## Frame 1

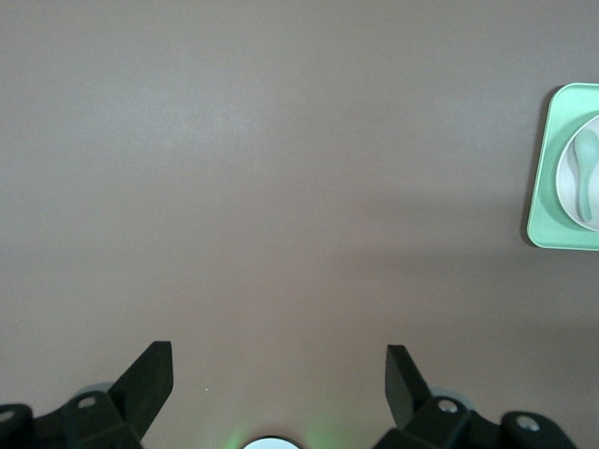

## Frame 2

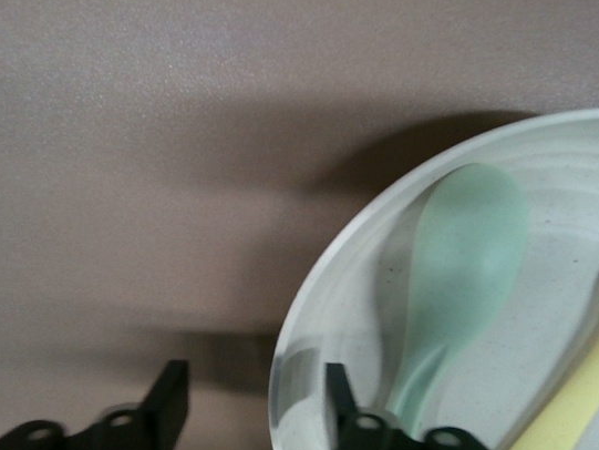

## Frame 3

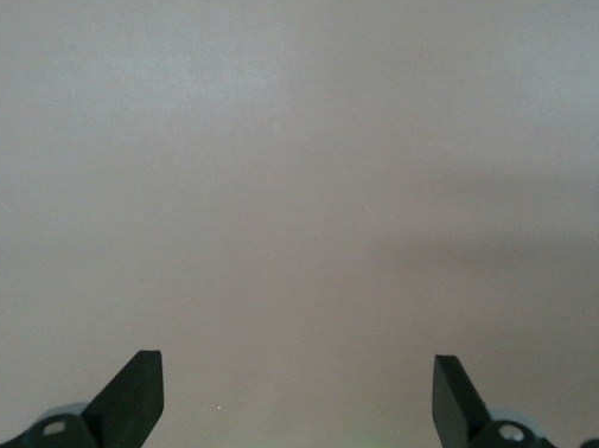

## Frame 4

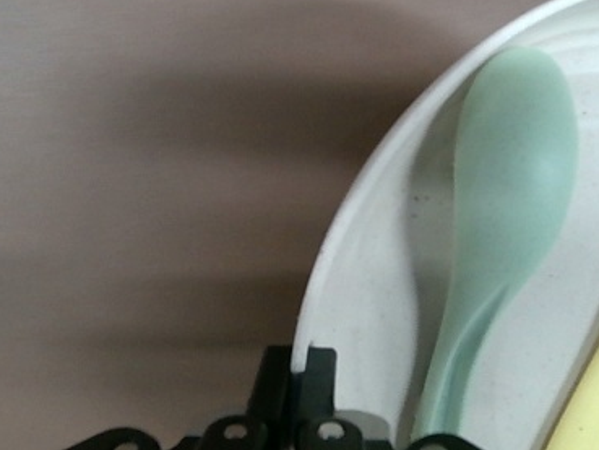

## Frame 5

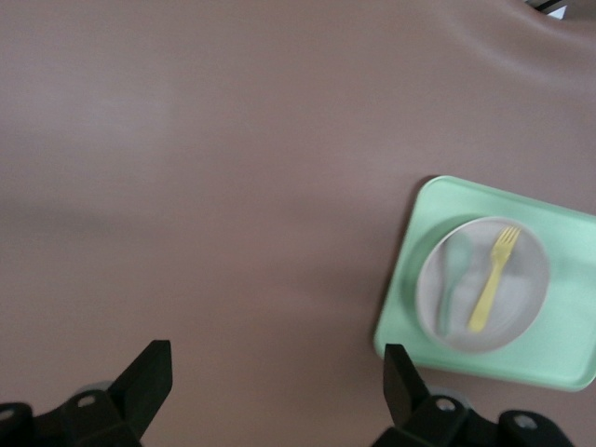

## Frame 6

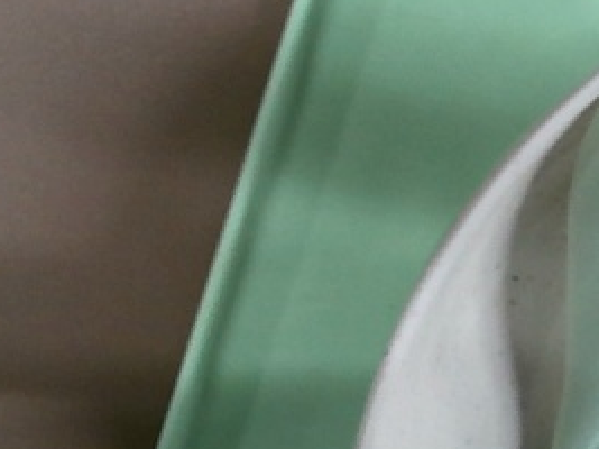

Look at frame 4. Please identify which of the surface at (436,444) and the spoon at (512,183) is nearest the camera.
surface at (436,444)
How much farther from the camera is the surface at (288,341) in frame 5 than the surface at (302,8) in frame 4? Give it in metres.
0.260
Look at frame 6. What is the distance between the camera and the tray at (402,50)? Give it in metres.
0.215
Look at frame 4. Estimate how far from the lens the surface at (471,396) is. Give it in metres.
0.188
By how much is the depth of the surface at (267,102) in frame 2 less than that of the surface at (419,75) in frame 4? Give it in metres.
0.104
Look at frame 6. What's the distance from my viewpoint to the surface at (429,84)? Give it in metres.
0.220
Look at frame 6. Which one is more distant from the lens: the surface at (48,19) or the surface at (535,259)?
surface at (48,19)
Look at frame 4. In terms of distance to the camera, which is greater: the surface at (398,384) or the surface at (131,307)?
surface at (131,307)
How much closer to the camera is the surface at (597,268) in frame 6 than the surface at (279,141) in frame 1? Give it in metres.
0.438
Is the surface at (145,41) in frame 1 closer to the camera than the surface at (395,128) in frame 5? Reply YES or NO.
NO
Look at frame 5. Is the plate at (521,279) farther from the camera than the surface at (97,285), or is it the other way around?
plate at (521,279)
